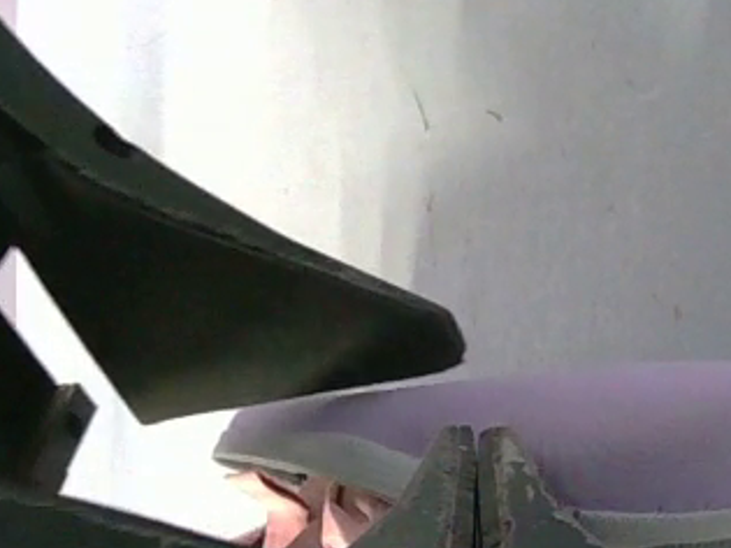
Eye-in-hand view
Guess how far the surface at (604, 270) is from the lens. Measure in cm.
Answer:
22.9 cm
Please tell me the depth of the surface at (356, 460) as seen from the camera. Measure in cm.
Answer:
17.0 cm
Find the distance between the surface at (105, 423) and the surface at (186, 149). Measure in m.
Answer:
0.187 m
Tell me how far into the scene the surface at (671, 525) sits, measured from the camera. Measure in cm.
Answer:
13.3 cm
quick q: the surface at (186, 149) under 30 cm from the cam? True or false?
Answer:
false
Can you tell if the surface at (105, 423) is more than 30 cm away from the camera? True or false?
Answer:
true
